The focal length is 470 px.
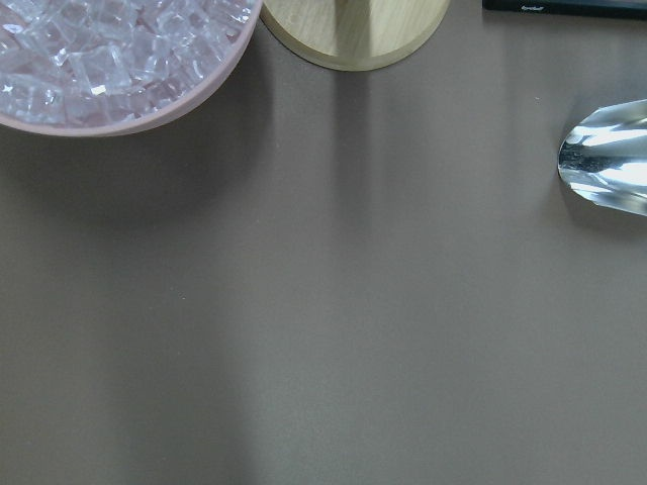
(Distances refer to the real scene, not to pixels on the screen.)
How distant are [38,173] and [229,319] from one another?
0.549 feet

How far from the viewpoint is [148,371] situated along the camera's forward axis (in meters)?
0.332

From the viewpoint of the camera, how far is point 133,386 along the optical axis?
33.2 centimetres

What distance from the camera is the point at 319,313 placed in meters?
0.342

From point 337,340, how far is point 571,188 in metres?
0.210

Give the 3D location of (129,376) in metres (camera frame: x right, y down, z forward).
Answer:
(-0.138, 0.096, 0.331)

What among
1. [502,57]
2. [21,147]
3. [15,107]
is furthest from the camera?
[502,57]

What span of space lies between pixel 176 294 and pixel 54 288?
0.084 metres

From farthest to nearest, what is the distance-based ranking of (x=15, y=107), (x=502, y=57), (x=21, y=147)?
(x=502, y=57) > (x=21, y=147) > (x=15, y=107)

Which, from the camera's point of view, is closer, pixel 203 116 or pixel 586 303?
pixel 203 116

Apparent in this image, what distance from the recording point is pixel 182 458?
0.335 metres

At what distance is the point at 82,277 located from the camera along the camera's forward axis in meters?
0.328

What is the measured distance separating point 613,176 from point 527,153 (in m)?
0.063

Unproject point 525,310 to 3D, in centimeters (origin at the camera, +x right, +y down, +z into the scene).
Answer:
(15.2, 5.3, 35.4)

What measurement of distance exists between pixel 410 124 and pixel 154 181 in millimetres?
190

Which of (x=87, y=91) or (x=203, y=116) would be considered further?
(x=203, y=116)

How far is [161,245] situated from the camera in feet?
1.090

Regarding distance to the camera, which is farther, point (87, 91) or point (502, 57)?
point (502, 57)

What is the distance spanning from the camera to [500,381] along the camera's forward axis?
1.159 ft

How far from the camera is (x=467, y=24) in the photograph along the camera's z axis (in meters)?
0.348

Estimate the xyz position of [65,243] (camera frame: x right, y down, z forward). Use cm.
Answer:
(-18.1, 0.1, 32.7)

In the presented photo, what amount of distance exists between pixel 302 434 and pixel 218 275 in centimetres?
13.2

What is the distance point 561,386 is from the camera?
1.172 feet
